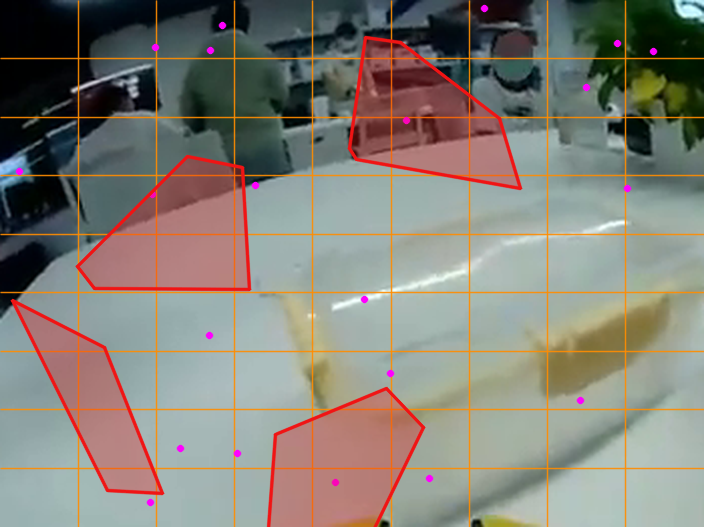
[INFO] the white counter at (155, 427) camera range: 22.8 cm
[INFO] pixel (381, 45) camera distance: 544.2 cm
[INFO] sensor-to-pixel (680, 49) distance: 39.0 cm
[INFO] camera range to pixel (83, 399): 27.1 cm
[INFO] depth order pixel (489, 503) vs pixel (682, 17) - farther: pixel (682, 17)
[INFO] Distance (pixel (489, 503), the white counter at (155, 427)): 19.7 cm
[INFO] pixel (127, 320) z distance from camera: 38.7 cm
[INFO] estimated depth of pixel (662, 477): 12.1 cm
